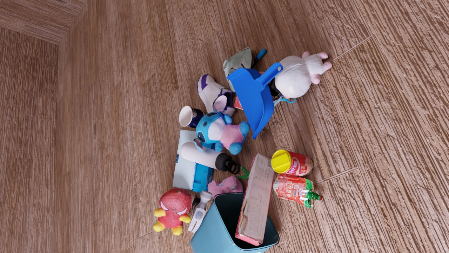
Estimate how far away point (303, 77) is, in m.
0.943
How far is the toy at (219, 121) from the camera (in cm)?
114.9
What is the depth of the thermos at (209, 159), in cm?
120.3
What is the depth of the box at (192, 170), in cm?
130.6
